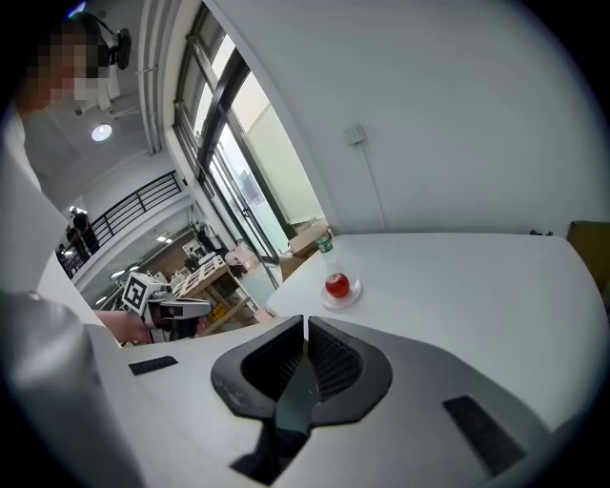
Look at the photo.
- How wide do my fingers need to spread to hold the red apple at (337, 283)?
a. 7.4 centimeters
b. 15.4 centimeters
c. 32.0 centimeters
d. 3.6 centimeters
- a. 7.4 centimeters
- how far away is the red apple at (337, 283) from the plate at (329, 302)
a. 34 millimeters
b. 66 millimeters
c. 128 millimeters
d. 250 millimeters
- b. 66 millimeters
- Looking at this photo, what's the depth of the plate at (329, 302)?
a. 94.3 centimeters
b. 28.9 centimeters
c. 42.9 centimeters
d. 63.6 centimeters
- c. 42.9 centimeters
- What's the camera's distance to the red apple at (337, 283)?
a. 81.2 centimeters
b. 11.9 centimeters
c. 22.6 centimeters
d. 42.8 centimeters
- d. 42.8 centimeters
